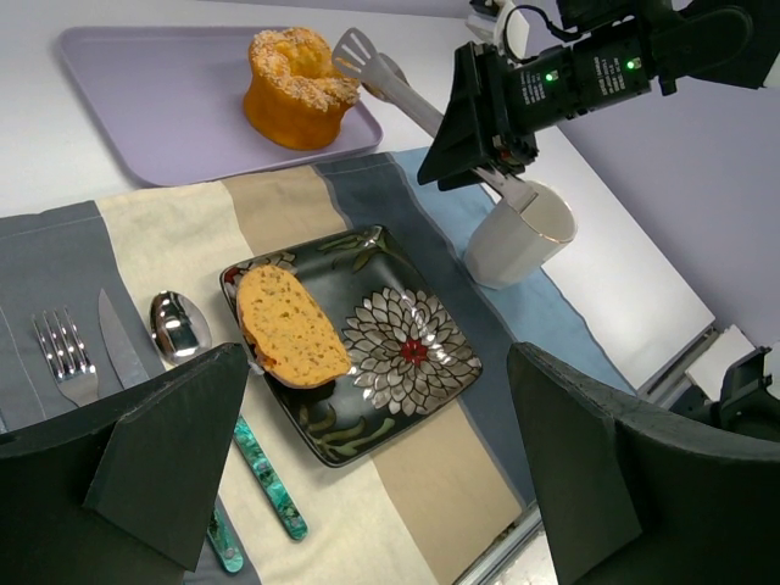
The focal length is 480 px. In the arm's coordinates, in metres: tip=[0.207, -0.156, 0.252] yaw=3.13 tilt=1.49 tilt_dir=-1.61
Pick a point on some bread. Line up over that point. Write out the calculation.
Bread: at (299, 347)
Going straight down, the gripper lands at: (249, 498)
Offset right in the picture ≈ 0.016 m
Offset up in the picture ≈ 0.106 m
Picture right, in the arm's axes = (cos(yaw), sin(yaw)) = (cos(3.13), sin(3.13)) = (-1.000, 0.012)
Picture up, in the arm's axes = (-sin(yaw), cos(yaw)) = (-0.012, -1.000)
Move = offset right × picture right + offset up × picture up = 0.016 × (-1.000, 0.012) + 0.106 × (-0.012, -1.000) = (-0.017, -0.106) m
New position = tip + move = (0.207, -0.156) + (-0.017, -0.106) = (0.190, -0.262) m
Length of the move = √((-0.017)² + (-0.106)²) = 0.107 m
Lined up already (within 0.02 m)? 0.107 ≥ 0.02, so no
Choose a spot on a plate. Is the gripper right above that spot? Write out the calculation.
Plate: at (412, 356)
Going straight down, the gripper lands at: (249, 498)
Offset right in the picture ≈ 0.129 m
Offset up in the picture ≈ 0.138 m
Picture right, in the arm's axes = (cos(yaw), sin(yaw)) = (cos(3.13), sin(3.13)) = (-1.000, 0.012)
Picture up, in the arm's axes = (-sin(yaw), cos(yaw)) = (-0.012, -1.000)
Move = offset right × picture right + offset up × picture up = 0.129 × (-1.000, 0.012) + 0.138 × (-0.012, -1.000) = (-0.131, -0.136) m
New position = tip + move = (0.207, -0.156) + (-0.131, -0.136) = (0.076, -0.292) m
Length of the move = √((-0.131)² + (-0.136)²) = 0.189 m
Lined up (within 0.02 m)? 0.189 ≥ 0.02, so no
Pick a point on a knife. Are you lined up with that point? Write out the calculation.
Knife: at (131, 372)
Going straight down, the gripper lands at: (249, 498)
Offset right in the picture ≈ -0.099 m
Offset up in the picture ≈ 0.080 m
Picture right, in the arm's axes = (cos(yaw), sin(yaw)) = (cos(3.13), sin(3.13)) = (-1.000, 0.012)
Picture up, in the arm's axes = (-sin(yaw), cos(yaw)) = (-0.012, -1.000)
Move = offset right × picture right + offset up × picture up = -0.099 × (-1.000, 0.012) + 0.080 × (-0.012, -1.000) = (0.098, -0.081) m
New position = tip + move = (0.207, -0.156) + (0.098, -0.081) = (0.305, -0.237) m
Length of the move = √(0.098² + (-0.081)²) = 0.127 m
Lined up (within 0.02 m)? 0.127 ≥ 0.02, so no
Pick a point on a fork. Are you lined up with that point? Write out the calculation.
Fork: at (74, 372)
Going straight down, the gripper lands at: (249, 498)
Offset right in the picture ≈ -0.133 m
Offset up in the picture ≈ 0.072 m
Picture right, in the arm's axes = (cos(yaw), sin(yaw)) = (cos(3.13), sin(3.13)) = (-1.000, 0.012)
Picture up, in the arm's axes = (-sin(yaw), cos(yaw)) = (-0.012, -1.000)
Move = offset right × picture right + offset up × picture up = -0.133 × (-1.000, 0.012) + 0.072 × (-0.012, -1.000) = (0.132, -0.074) m
New position = tip + move = (0.207, -0.156) + (0.132, -0.074) = (0.339, -0.230) m
Length of the move = √(0.132² + (-0.074)²) = 0.151 m
Lined up (within 0.02 m)? 0.151 ≥ 0.02, so no
